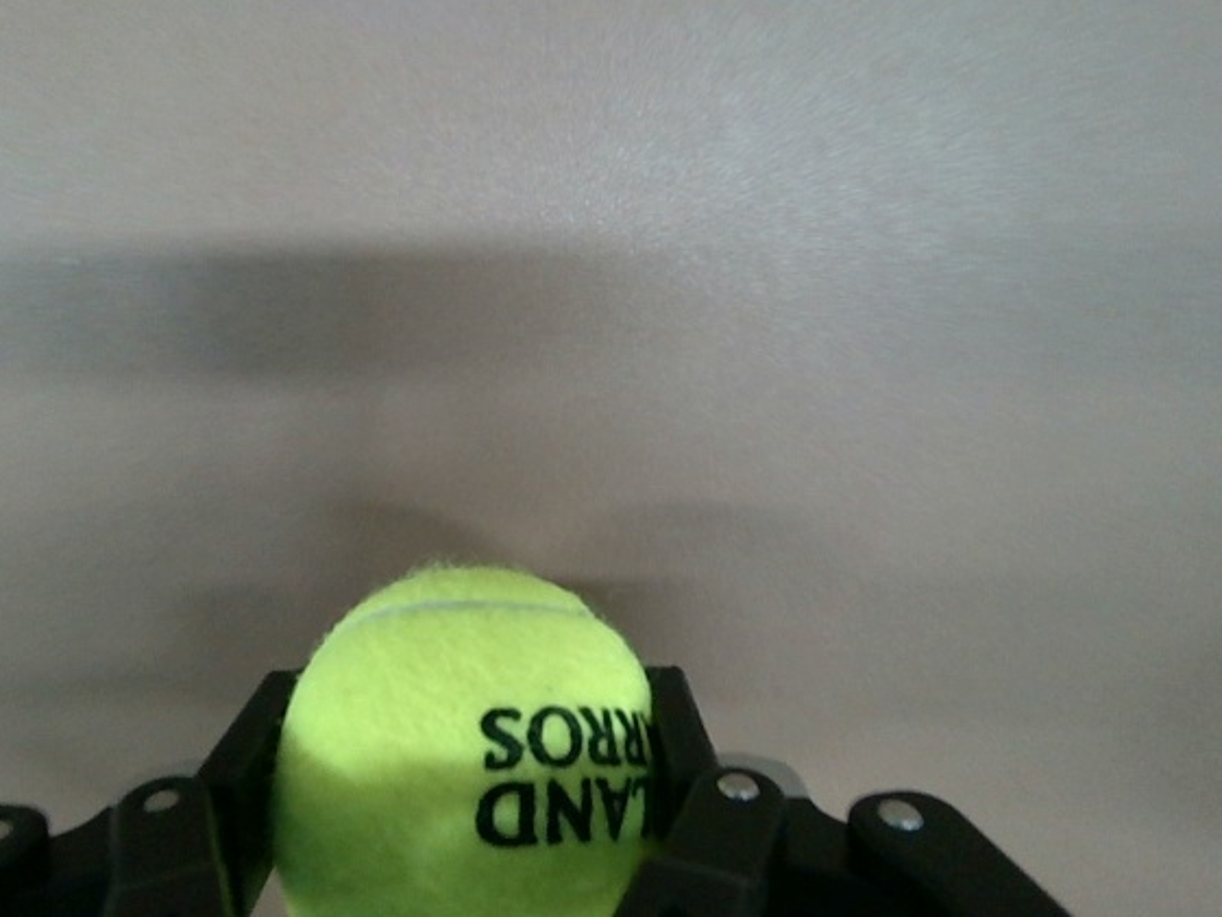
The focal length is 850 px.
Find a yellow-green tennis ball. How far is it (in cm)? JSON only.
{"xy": [465, 774], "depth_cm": 11.1}
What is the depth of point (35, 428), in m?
0.194
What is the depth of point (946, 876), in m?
0.093
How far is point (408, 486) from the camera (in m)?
0.195
